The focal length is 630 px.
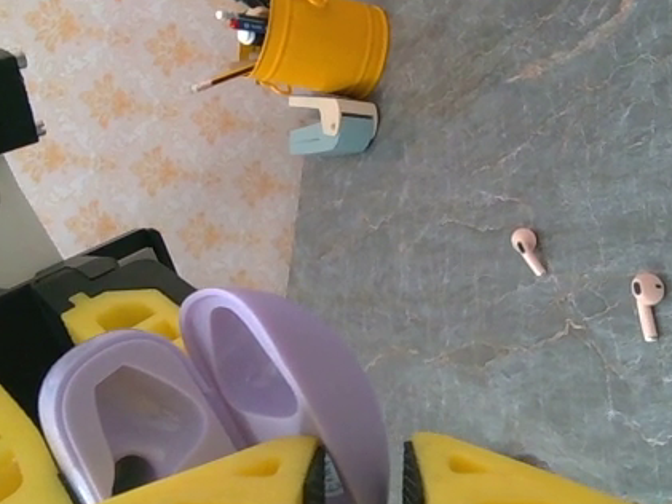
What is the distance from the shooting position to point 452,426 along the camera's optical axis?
442 mm

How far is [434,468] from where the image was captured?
0.254 feet

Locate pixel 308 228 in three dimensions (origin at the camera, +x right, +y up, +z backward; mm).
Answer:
(-30, 27, -708)

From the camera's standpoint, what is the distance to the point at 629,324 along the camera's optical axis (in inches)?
12.28

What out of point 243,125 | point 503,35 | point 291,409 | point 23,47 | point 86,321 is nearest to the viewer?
point 291,409

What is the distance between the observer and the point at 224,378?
10.6cm

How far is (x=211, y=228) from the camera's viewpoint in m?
0.79

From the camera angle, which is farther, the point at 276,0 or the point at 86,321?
the point at 276,0

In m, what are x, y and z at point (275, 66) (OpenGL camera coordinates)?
(-0.053, 0.163, -0.543)

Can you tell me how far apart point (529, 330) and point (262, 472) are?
326 mm

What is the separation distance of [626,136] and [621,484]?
0.586 feet

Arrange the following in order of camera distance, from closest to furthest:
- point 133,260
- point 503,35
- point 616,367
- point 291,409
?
point 291,409 → point 133,260 → point 616,367 → point 503,35

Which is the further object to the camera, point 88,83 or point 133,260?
point 88,83

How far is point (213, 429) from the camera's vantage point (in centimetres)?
10.2

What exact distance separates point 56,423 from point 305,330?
37 mm

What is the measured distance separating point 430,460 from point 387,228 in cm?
47.0

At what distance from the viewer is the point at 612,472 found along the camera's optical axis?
31.6cm

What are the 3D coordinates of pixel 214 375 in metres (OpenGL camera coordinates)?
(-0.020, -0.021, -0.106)

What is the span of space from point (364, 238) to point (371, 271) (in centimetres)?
3.4

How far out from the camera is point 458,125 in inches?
18.08

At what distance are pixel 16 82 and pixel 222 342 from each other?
0.09m

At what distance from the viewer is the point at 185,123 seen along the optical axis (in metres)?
0.75

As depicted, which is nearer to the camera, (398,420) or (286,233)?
(398,420)
